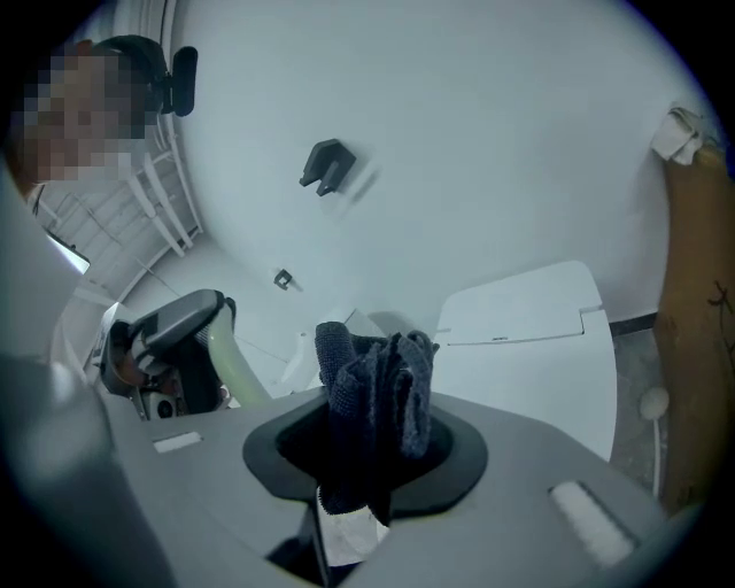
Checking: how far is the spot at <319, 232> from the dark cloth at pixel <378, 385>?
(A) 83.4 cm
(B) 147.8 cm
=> (A) 83.4 cm
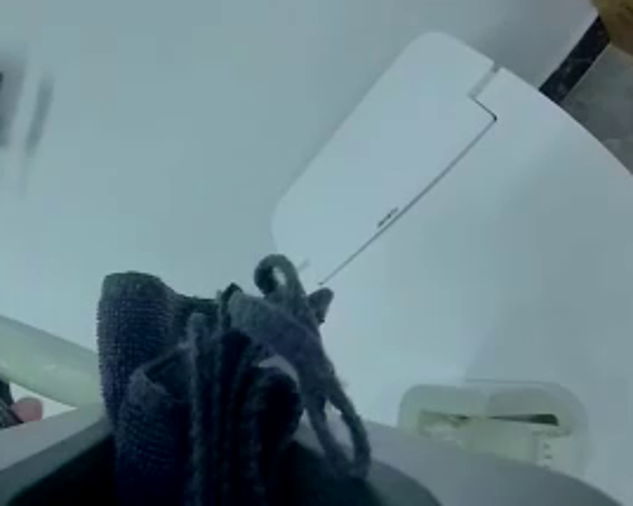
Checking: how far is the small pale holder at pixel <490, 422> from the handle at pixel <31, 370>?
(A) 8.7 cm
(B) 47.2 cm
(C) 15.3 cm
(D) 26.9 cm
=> (D) 26.9 cm
